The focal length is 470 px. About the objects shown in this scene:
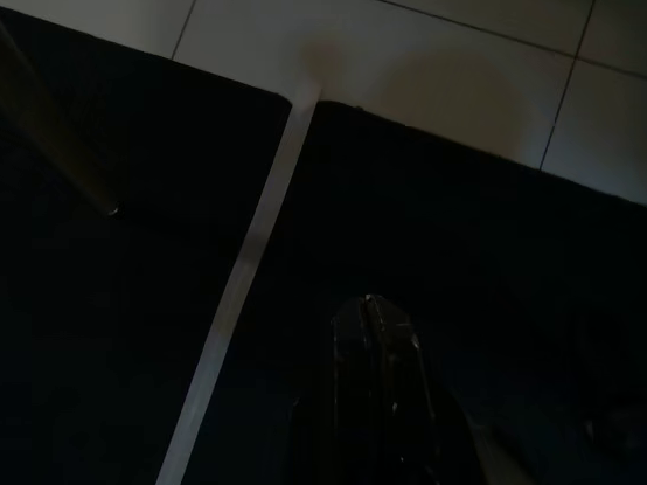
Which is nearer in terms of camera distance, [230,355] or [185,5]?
[230,355]

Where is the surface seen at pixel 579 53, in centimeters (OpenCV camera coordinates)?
(38.7, -28.5, 70.2)

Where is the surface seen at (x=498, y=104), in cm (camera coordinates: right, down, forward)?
(26.1, -20.5, 69.6)

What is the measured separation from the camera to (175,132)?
0.716 meters

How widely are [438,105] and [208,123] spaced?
345 millimetres

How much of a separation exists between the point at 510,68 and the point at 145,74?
55.8 centimetres

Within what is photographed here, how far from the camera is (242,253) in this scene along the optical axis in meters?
0.680

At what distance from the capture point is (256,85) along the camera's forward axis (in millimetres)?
719

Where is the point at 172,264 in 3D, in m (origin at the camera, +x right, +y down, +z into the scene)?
(-0.218, 0.032, 0.684)

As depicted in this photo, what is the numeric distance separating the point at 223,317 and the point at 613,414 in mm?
546

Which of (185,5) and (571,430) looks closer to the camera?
(571,430)

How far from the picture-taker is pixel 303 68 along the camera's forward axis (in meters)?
0.719

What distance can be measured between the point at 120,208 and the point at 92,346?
0.204m

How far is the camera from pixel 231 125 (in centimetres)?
71.1

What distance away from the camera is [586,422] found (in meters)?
0.617

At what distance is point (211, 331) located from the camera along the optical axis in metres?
0.665

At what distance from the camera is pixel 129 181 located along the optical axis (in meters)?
0.708

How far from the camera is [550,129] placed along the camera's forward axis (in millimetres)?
686

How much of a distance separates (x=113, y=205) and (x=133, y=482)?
390mm

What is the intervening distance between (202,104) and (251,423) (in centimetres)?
47.3
